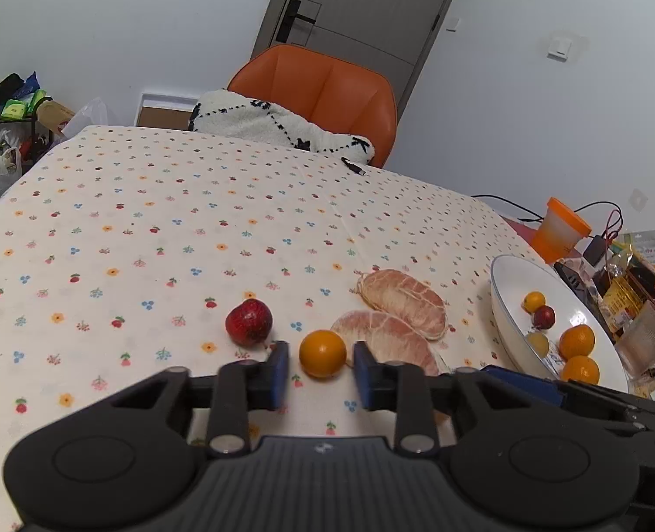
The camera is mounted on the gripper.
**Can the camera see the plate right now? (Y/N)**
Y.

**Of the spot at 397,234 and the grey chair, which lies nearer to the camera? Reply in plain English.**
I don't see any grey chair in this image.

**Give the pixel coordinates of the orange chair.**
325,85

